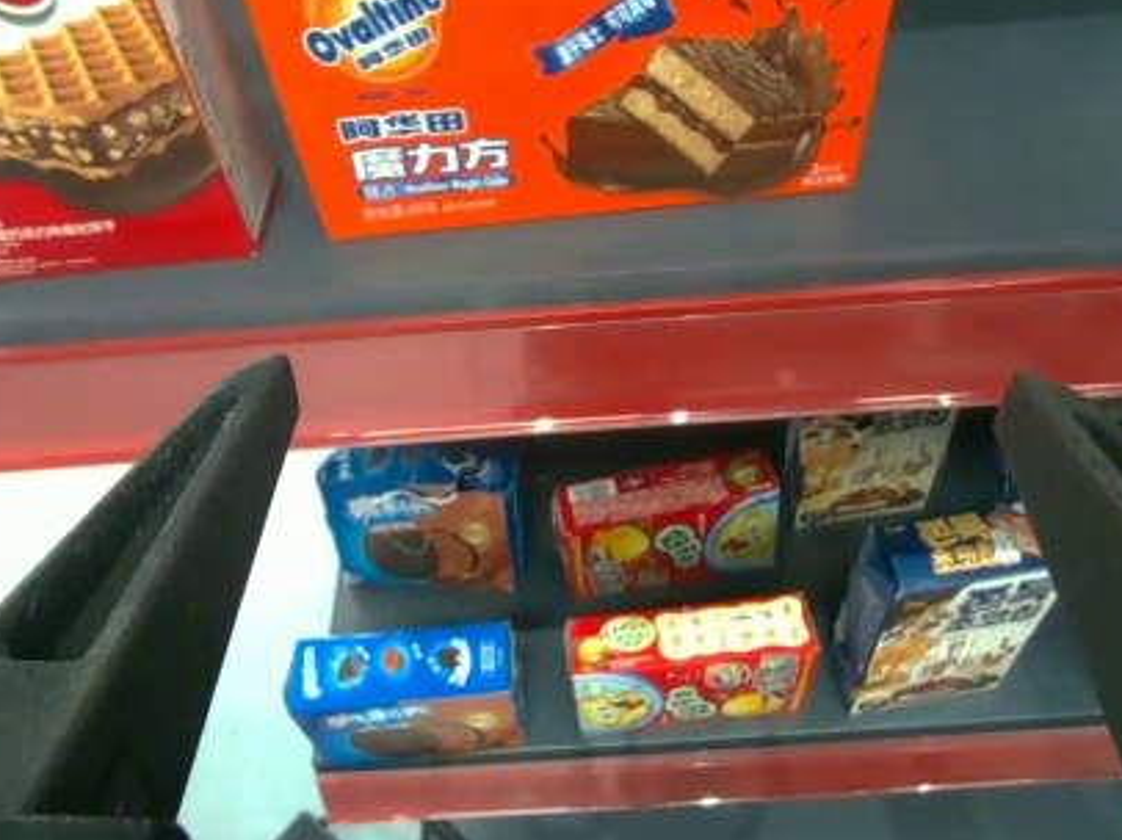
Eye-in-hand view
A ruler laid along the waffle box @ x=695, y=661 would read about 5.6 inches.
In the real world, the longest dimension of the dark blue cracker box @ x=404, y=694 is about 5.0 inches.
